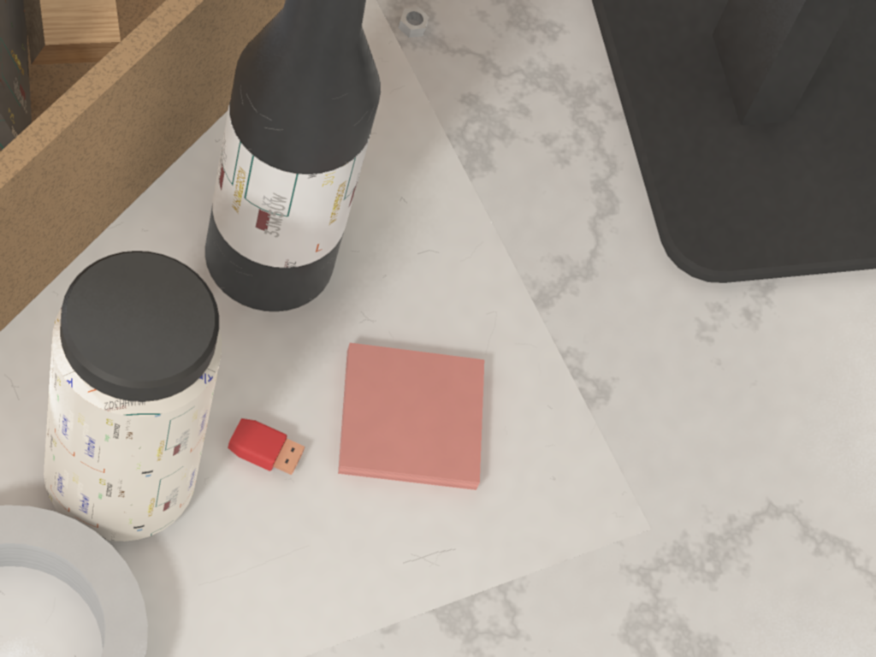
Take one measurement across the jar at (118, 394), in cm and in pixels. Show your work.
Physical size ~ 6.3 cm
Edges: (48, 390), (212, 401)
Size in pixels = sqrt((212 - 48)**2 + (401 - 390)**2) = 164 px
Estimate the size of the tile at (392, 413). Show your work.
Physical size ~ 6.2 cm
Edges: (343, 408), (481, 424)
Size in pixels = sqrt((481 - 343)**2 + (424 - 408)**2) = 139 px
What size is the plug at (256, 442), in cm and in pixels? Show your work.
Physical size ~ 3.0 cm
Edges: (234, 432), (298, 461)
Size in pixels = sqrt((298 - 234)**2 + (461 - 432)**2) = 70 px
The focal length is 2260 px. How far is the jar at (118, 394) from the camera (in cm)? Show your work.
Distance = focal length * physical size / size in pixels = 2260 * 6.3 / 164 = 86.8 cm
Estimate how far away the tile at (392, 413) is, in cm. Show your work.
Distance = focal length * physical size / size in pixels = 2260 * 6.2 / 139 = 100.8 cm
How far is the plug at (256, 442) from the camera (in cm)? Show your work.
Distance = focal length * physical size / size in pixels = 2260 * 3.0 / 70 = 96.9 cm
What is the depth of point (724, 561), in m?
1.004
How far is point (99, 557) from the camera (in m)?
0.926
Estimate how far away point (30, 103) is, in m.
1.017
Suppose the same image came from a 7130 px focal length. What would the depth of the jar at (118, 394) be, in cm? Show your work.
Distance = focal length * physical size / size in pixels = 7130 * 6.3 / 164 = 273.9 cm
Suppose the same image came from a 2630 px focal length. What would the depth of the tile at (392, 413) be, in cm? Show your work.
Distance = focal length * physical size / size in pixels = 2630 * 6.2 / 139 = 117.3 cm
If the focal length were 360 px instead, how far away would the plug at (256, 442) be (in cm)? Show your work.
Distance = focal length * physical size / size in pixels = 360 * 3.0 / 70 = 15.4 cm
